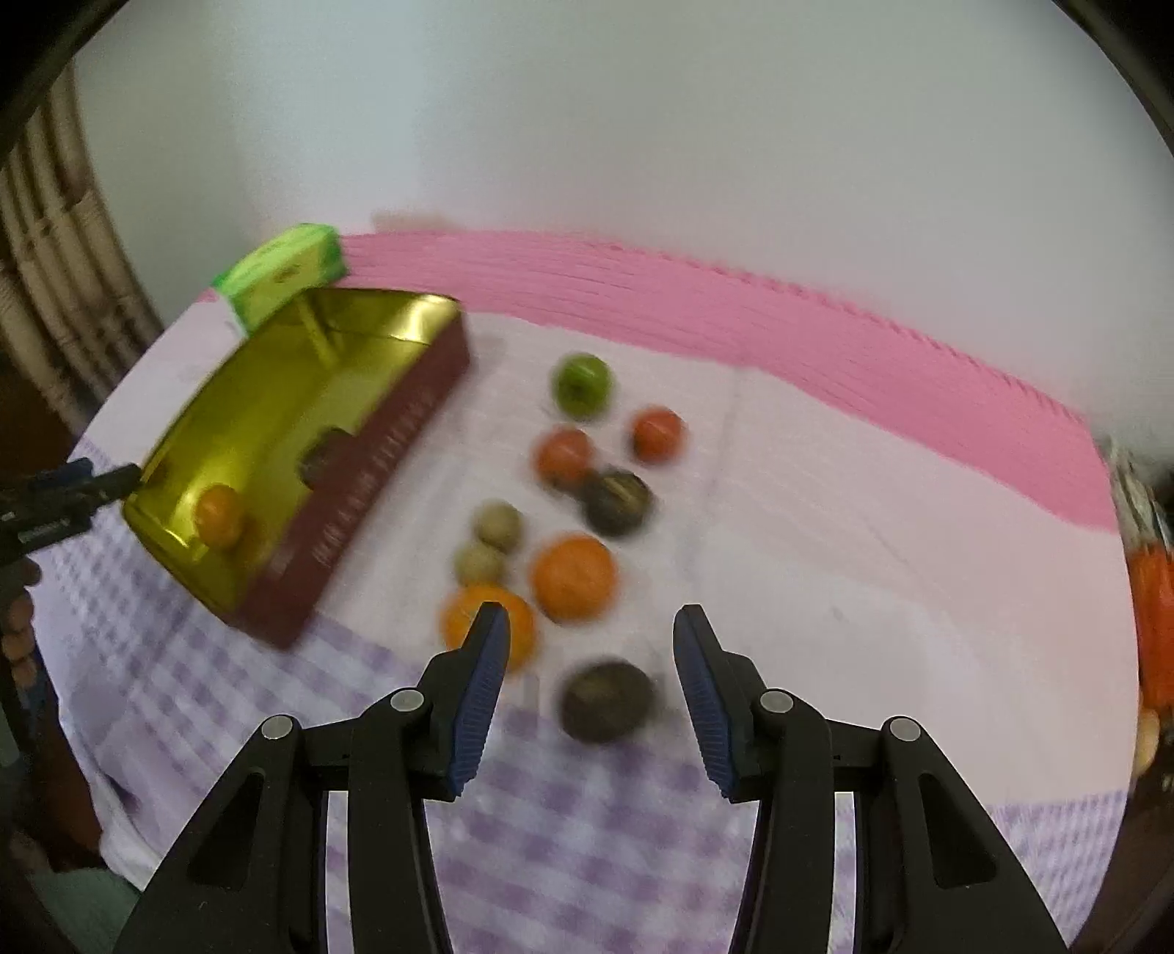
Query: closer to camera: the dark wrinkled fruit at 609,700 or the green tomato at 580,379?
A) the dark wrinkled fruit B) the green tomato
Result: A) the dark wrinkled fruit
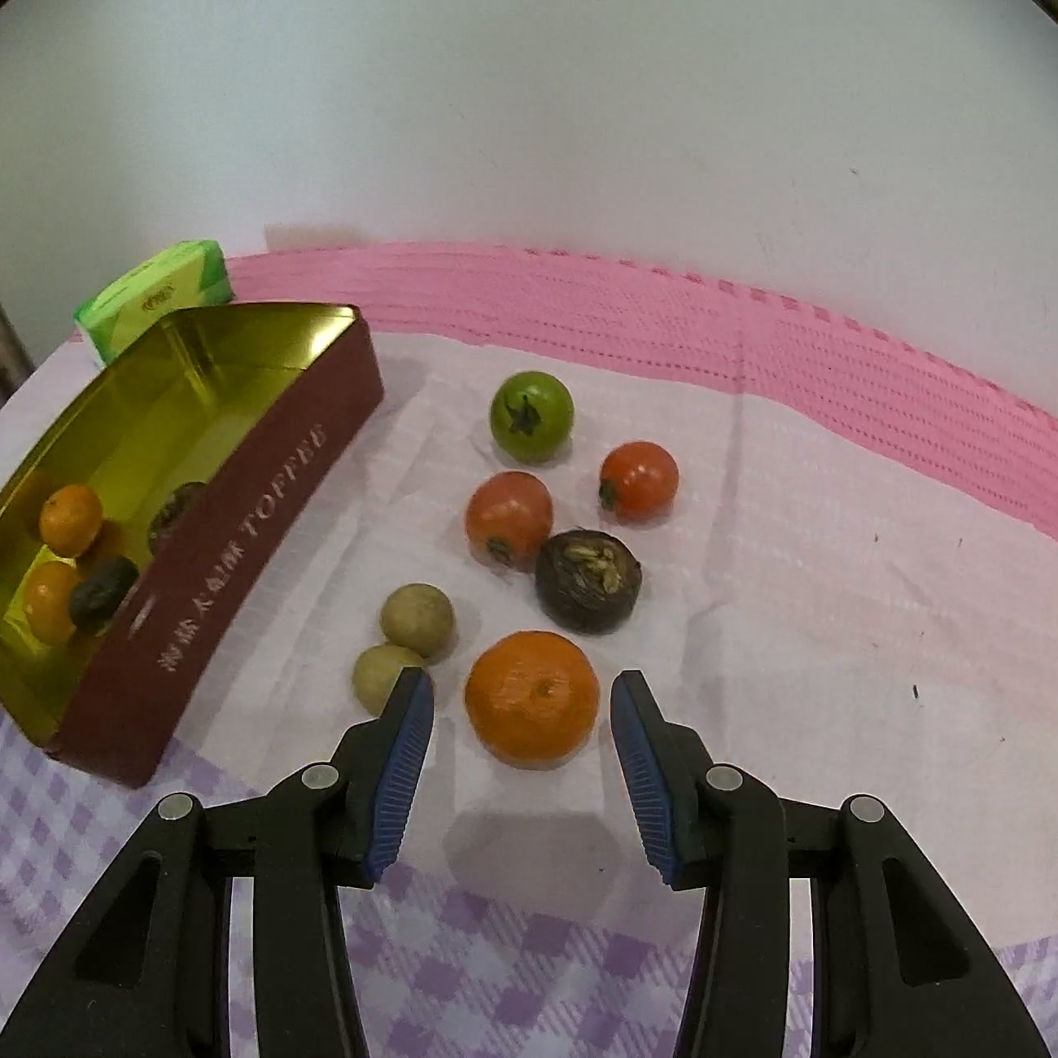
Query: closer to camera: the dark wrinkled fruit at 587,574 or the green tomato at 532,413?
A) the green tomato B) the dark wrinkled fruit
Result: B) the dark wrinkled fruit
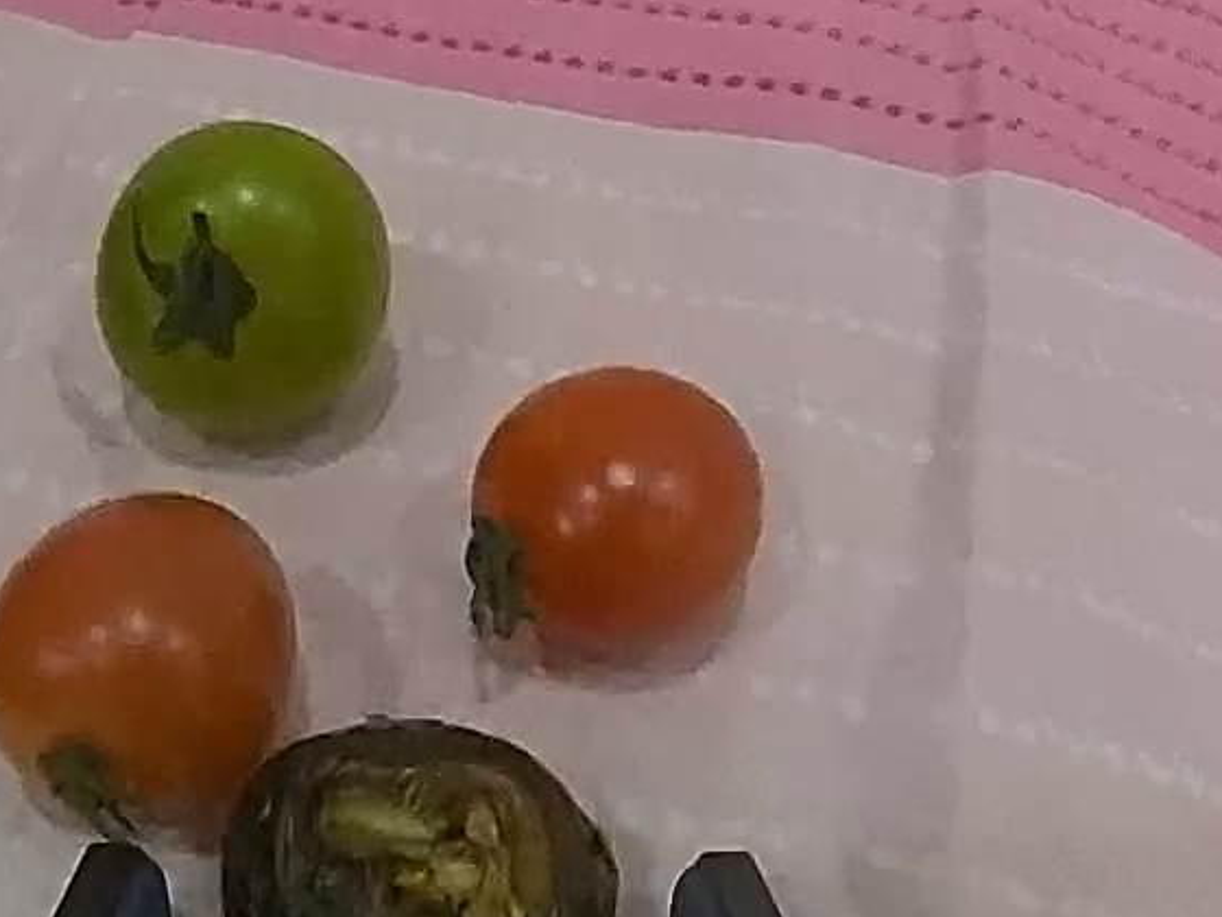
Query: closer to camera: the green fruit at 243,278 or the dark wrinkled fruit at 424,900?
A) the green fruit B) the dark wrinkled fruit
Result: B) the dark wrinkled fruit
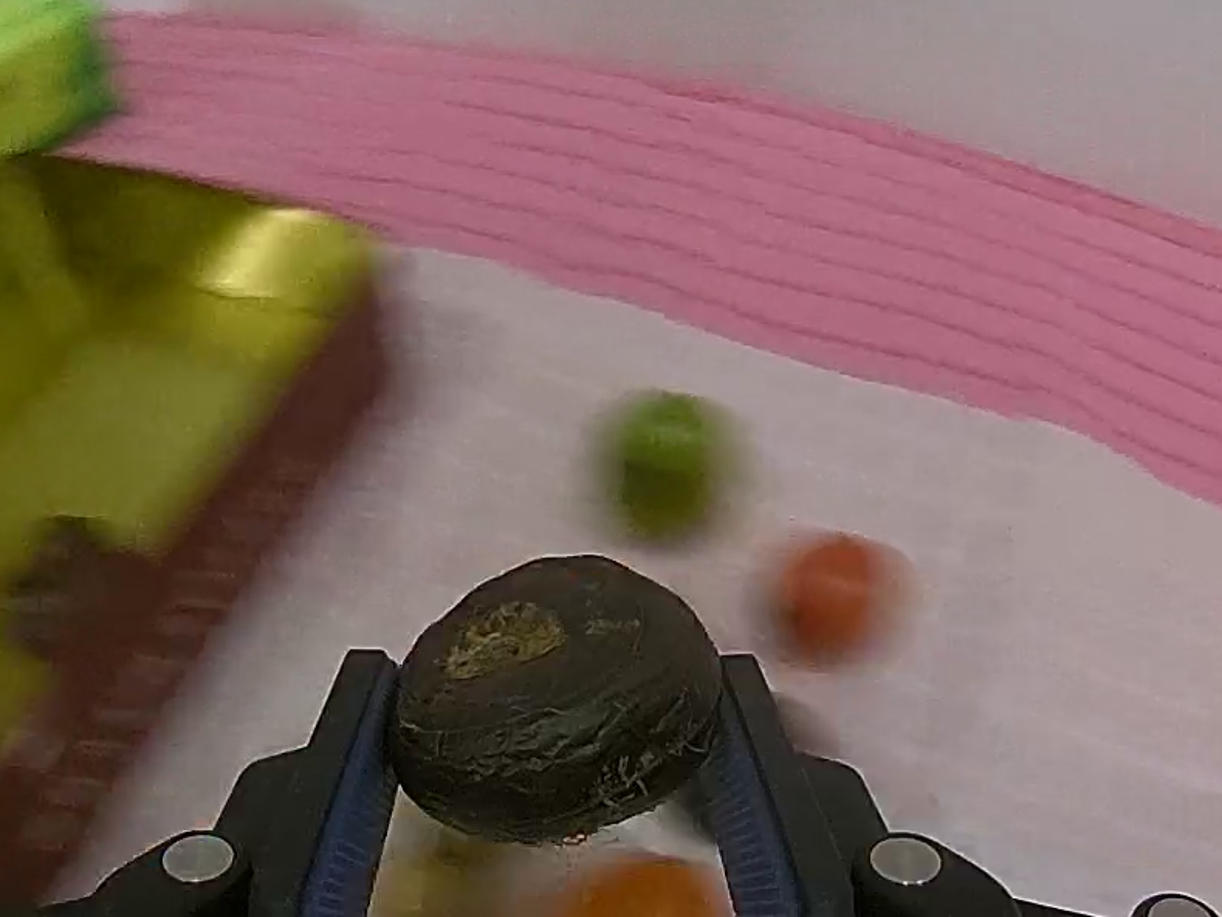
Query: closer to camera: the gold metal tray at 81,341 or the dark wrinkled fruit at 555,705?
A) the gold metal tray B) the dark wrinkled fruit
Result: B) the dark wrinkled fruit
